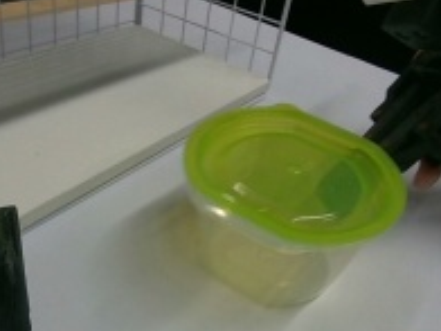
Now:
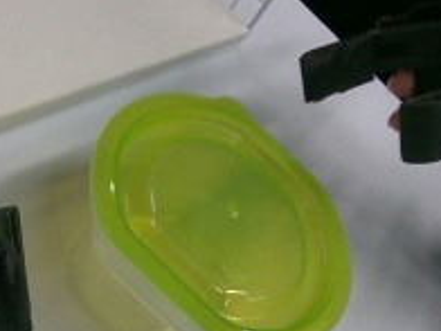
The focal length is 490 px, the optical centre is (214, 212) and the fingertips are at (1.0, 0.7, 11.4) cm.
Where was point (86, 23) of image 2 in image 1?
[128, 113]
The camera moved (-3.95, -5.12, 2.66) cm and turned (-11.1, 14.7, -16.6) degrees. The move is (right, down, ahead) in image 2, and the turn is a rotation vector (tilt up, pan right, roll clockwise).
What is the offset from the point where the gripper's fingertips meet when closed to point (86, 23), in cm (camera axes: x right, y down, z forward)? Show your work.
Same point in image 1: (128, 113)
Lens distortion: small
With the camera's turn undone = (128, 113) rotated by (11.1, -14.7, 16.6) degrees = (33, -47)
Disparity in y = -47 − 23 = -70 px
Pixels from centre = -47 − 212 = -259 px
Depth = (focal length × move down − pixels from centre × move ahead) / disparity = (490 × (-5.12) − (-259) × 2.66) / (-70) = (-2508.8 − (-688.94)) / (-70) = -1819.86 / (-70) = 26.0 cm
Right of the camera = (x − centre x) × depth / focal length = (86 − 214) × 26.0 / 490 = -6.8 cm
Down from the camera = (y − centre y) × depth / focal length = (23 − 212) × 26.0 / 490 = -10.0 cm
From the fingertips = (right, down, depth) − fingertips = (-6.8, -10.0, 26.0) − (1.0, 0.7, 11.4) = (-7.8, -10.7, 14.6) cm
Between the fingers? no
